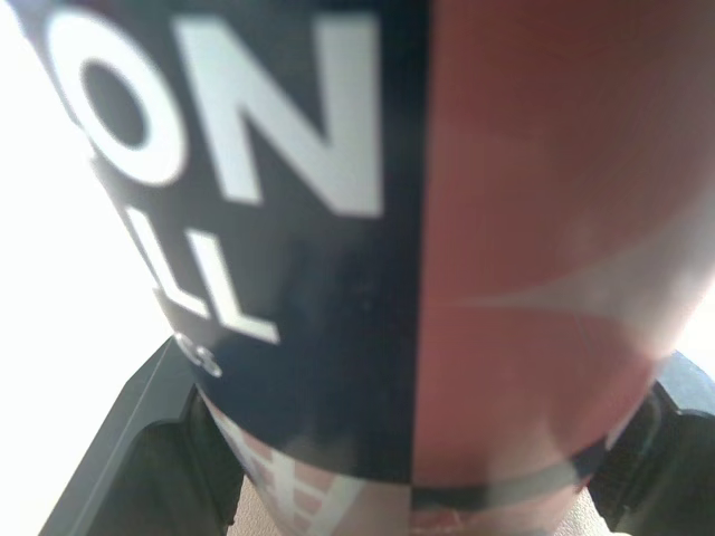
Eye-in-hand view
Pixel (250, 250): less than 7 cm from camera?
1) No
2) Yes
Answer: 2)
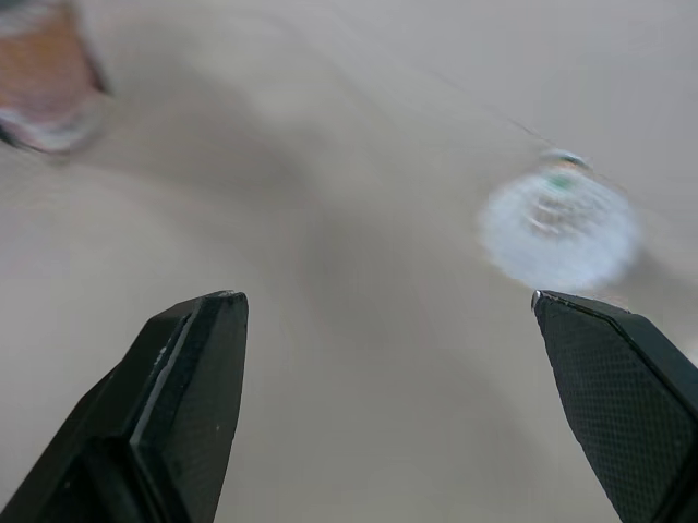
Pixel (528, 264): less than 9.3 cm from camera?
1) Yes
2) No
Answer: 2)
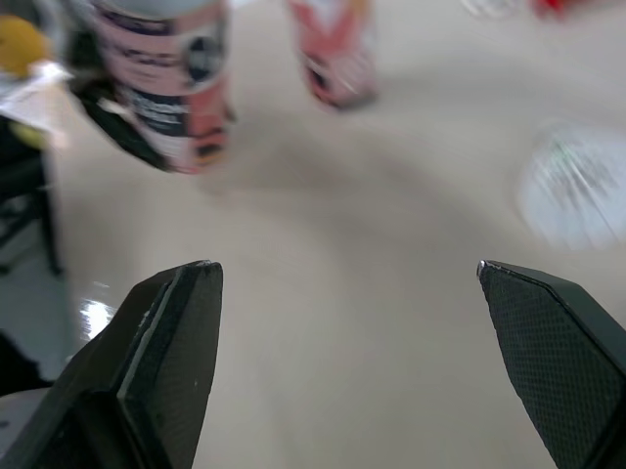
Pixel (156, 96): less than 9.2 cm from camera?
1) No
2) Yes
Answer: 1)
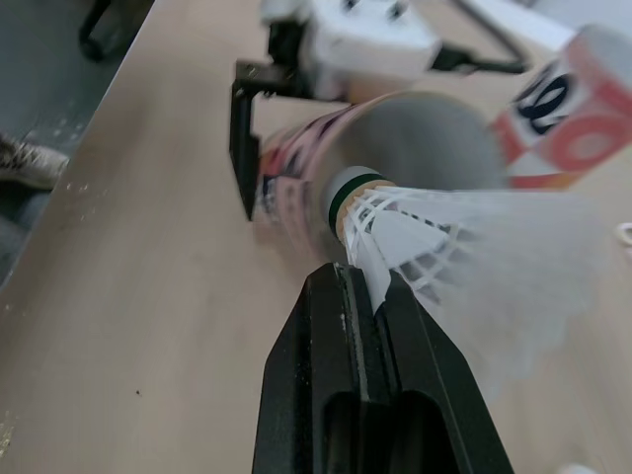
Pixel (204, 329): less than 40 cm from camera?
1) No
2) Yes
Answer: 2)
